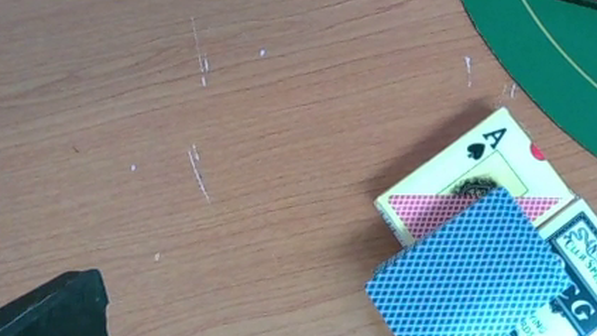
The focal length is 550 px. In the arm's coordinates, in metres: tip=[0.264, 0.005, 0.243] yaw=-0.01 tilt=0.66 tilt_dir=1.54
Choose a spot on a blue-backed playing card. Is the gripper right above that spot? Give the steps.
Blue-backed playing card: pixel (457, 290)
Where the gripper would land: (355, 256)
Error right in the picture ≈ 0.052 m
Error up in the picture ≈ -0.015 m
Picture right, in the arm's axes = (cos(yaw), sin(yaw)) = (cos(-0.01), sin(-0.01)) = (1.000, -0.010)
Picture up, in the arm's axes = (-sin(yaw), cos(yaw)) = (0.010, 1.000)
Move = error right × picture right + error up × picture up = 0.052 × (1.000, -0.010) + (-0.015) × (0.010, 1.000) = (0.052, -0.016) m
New position = tip + move = (0.264, 0.005) + (0.052, -0.016) = (0.316, -0.011) m
Distance to move = √(0.052² + (-0.016)²) = 0.054 m
Lined up (within 0.02 m)? 0.054 ≥ 0.02, so no
